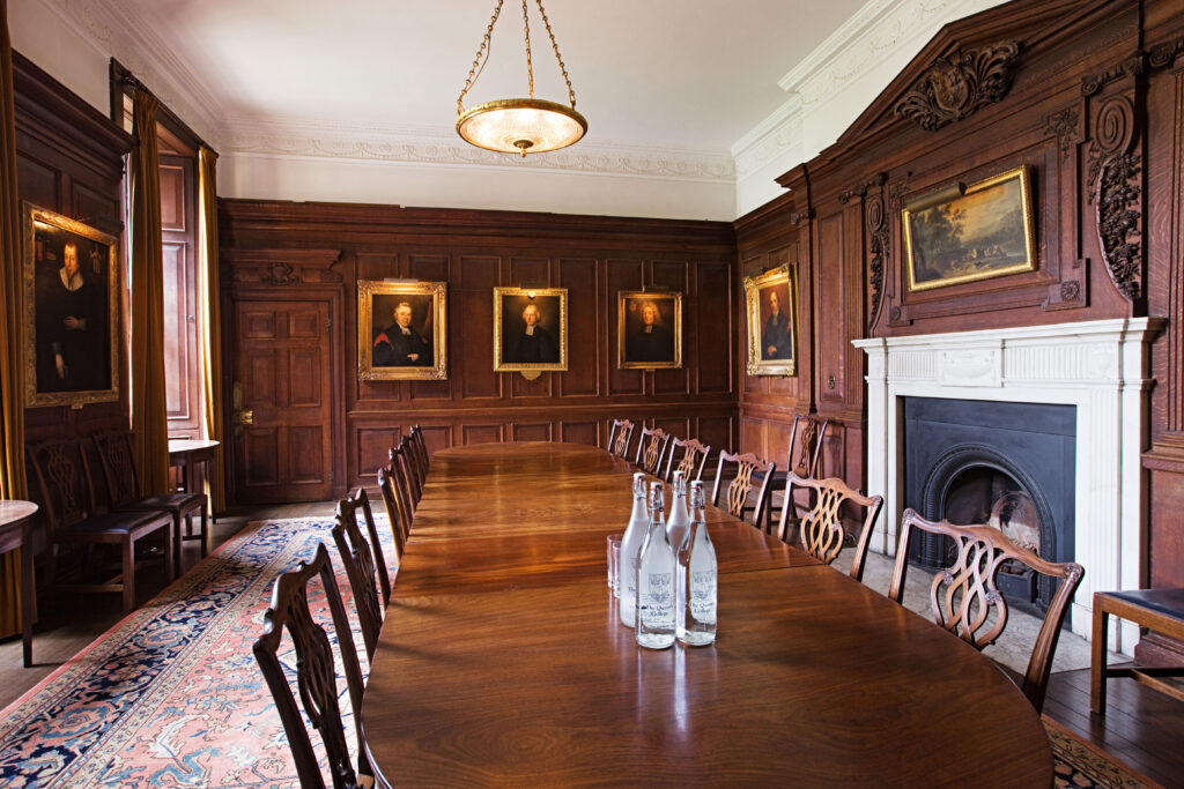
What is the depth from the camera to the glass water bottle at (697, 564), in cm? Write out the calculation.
Edges: (696, 480), (695, 646)
Real size across the line of sight ~ 35.5 cm
Size in the image = sqrt((696 - 695)**2 + (646 - 480)**2) = 166 px
Focal length ~ 620 px
Distance from the camera = focal length * real size / size in the image = 620 * 35.5 / 166 = 132.6 cm
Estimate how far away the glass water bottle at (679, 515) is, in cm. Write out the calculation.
Edges: (684, 471), (673, 549)
Real size across the line of sight ~ 19.9 cm
Size in the image = sqrt((684 - 673)**2 + (549 - 471)**2) = 79 px
Distance from the camera = focal length * real size / size in the image = 620 * 19.9 / 79 = 156.2 cm
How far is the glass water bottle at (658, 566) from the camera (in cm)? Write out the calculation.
Edges: (656, 481), (655, 650)
Real size across the line of sight ~ 35.5 cm
Size in the image = sqrt((656 - 655)**2 + (650 - 481)**2) = 169 px
Distance from the camera = focal length * real size / size in the image = 620 * 35.5 / 169 = 130.2 cm
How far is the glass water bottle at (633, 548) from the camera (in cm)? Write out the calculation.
Edges: (643, 473), (622, 624)
Real size across the line of sight ~ 35.8 cm
Size in the image = sqrt((643 - 622)**2 + (624 - 473)**2) = 152 px
Distance from the camera = focal length * real size / size in the image = 620 * 35.8 / 152 = 146.0 cm
